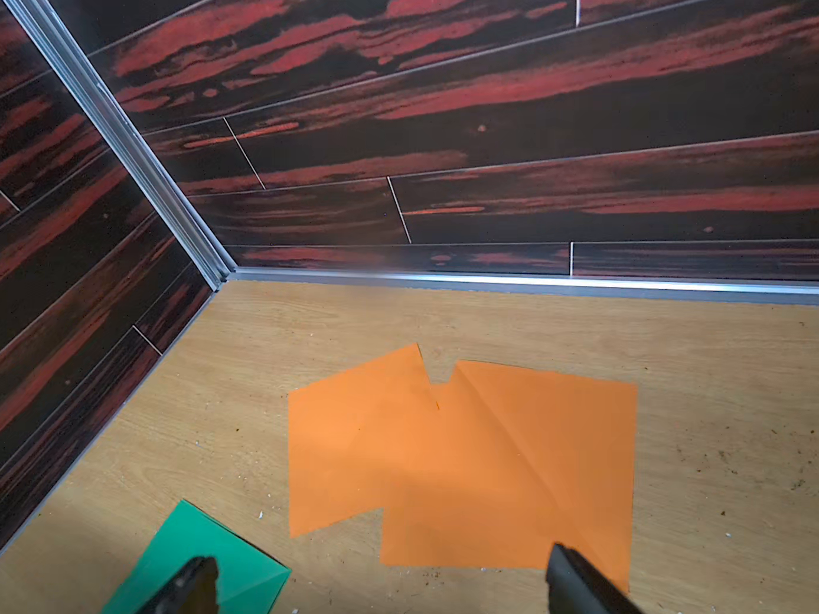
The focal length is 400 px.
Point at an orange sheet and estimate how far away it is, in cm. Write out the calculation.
Position in the image: (493, 460)
Edge pixels: (290, 443), (632, 480)
Apparent size = √((632 − 290)² + (480 − 443)²) = 344 px
True size ≈ 36.1 cm
Depth = focal length × true size / apparent size = 400 × 36.1 / 344 = 42.0 cm
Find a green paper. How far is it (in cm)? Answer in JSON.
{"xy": [250, 583], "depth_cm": 40.3}
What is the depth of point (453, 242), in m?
0.574
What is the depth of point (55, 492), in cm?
58.4
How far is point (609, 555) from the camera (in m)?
0.321
